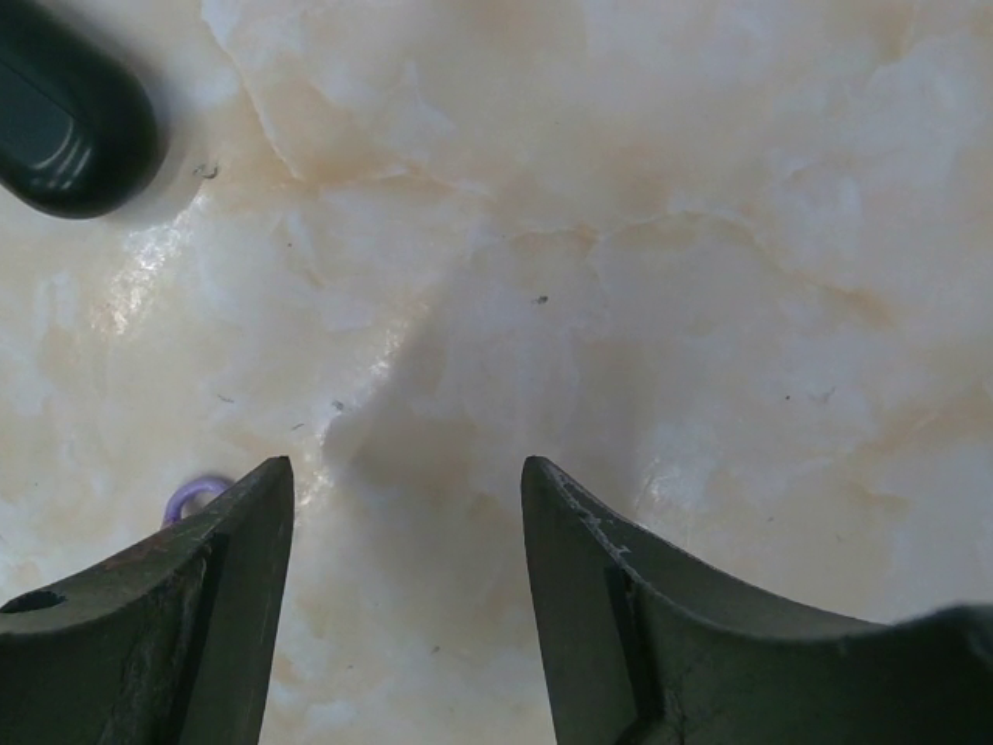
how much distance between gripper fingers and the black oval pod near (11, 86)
approximately 121 mm

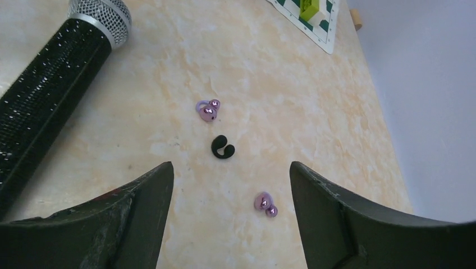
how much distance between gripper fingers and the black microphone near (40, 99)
approximately 143 mm

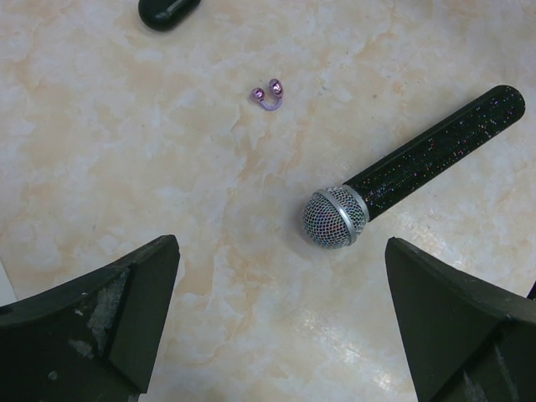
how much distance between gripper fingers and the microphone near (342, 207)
approximately 136 mm

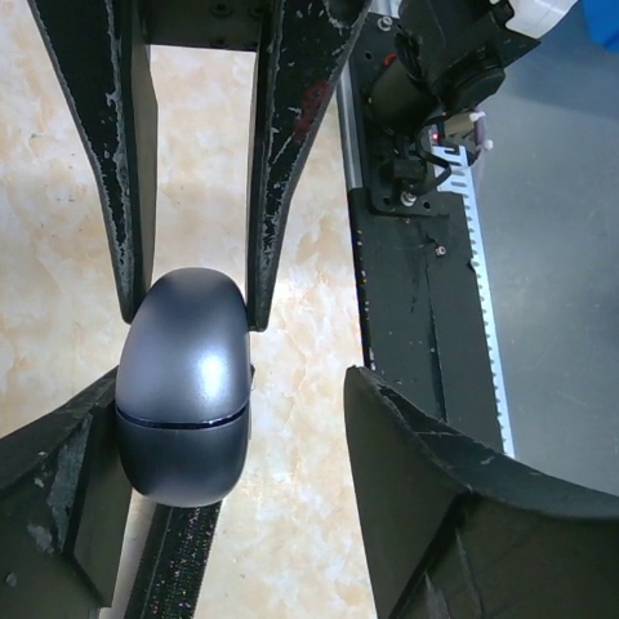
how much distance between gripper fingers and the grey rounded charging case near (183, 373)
approximately 46 mm

